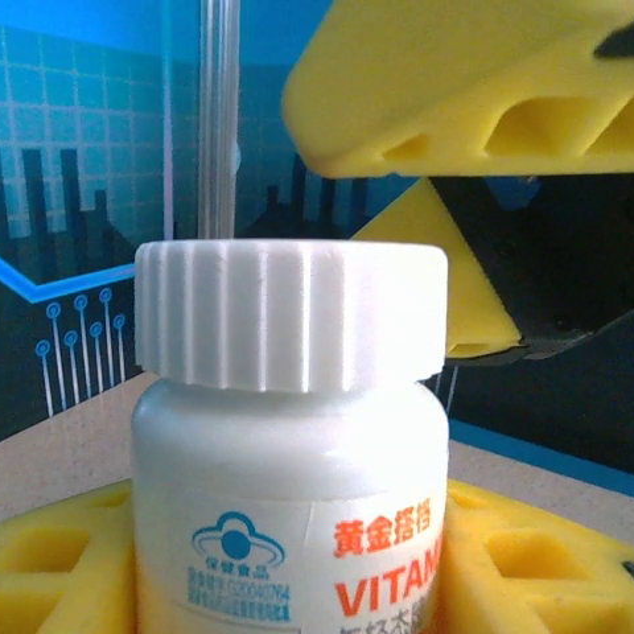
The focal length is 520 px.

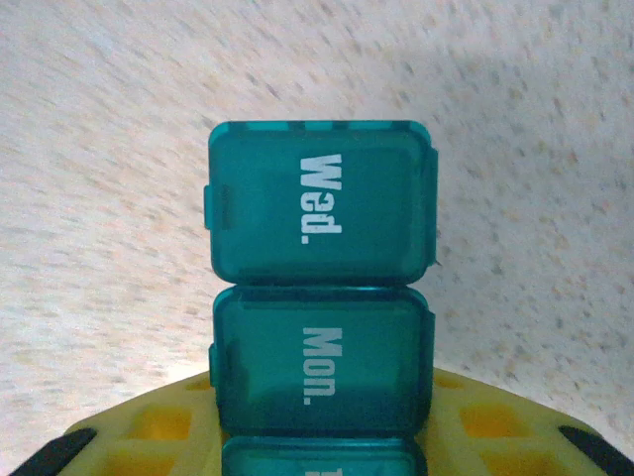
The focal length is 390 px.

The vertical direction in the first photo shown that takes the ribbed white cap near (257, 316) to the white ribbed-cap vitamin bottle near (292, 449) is down.
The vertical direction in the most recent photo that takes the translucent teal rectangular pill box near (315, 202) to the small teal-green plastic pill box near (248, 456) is down.
